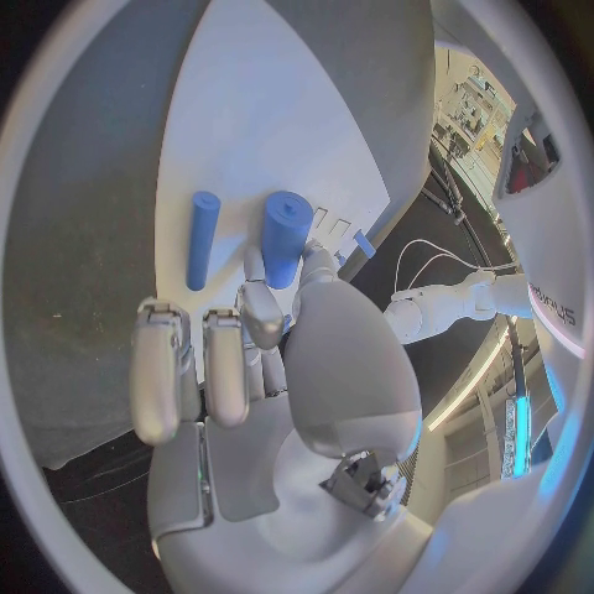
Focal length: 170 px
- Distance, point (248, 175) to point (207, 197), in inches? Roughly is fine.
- Around 1 inch.
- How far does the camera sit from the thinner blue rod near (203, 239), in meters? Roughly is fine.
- The camera is 0.08 meters from the thinner blue rod near (203, 239).
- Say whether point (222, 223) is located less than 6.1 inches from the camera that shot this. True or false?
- True.
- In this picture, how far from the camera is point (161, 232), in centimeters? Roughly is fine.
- About 7 centimeters from the camera.
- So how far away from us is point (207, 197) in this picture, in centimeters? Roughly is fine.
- 7 centimeters.
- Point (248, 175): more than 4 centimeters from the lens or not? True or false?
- True.
